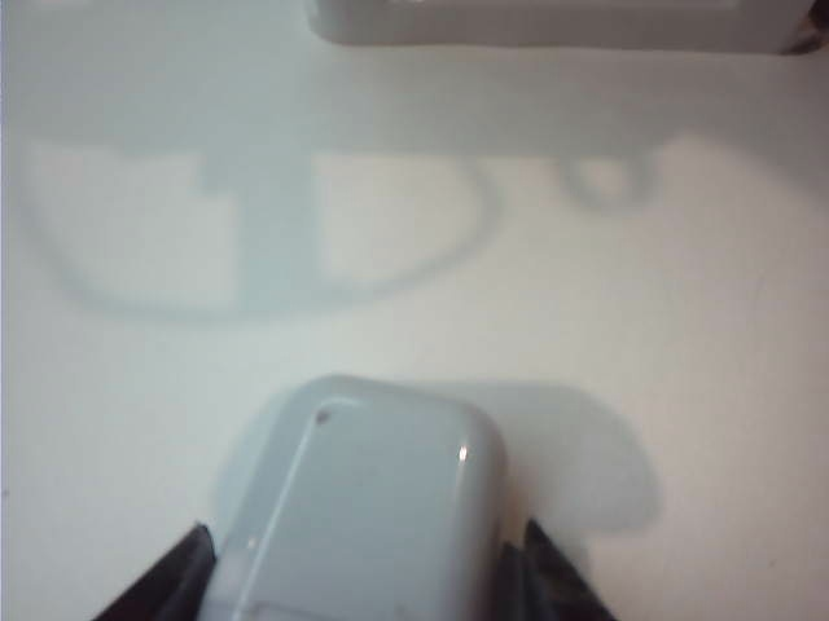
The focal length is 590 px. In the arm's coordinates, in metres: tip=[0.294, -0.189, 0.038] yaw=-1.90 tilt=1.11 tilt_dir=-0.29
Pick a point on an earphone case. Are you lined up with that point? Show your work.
Earphone case: at (369, 500)
Going straight down, the gripper lands at: (368, 547)
Offset right in the picture ≈ 0.000 m
Offset up in the picture ≈ 0.005 m
Picture right, in the arm's axes = (cos(yaw), sin(yaw)) = (cos(-1.90), sin(-1.90)) = (-0.323, -0.946)
Picture up, in the arm's axes = (-sin(yaw), cos(yaw)) = (0.946, -0.323)
Move = offset right × picture right + offset up × picture up = 0.000 × (-0.323, -0.946) + 0.005 × (0.946, -0.323) = (0.005, -0.002) m
Goal = tip + move = (0.294, -0.189) + (0.005, -0.002) = (0.299, -0.191) m
Distance to move = √(0.005² + (-0.002)²) = 0.005 m
Lined up (within 0.02 m)? 0.005 < 0.02, so yes
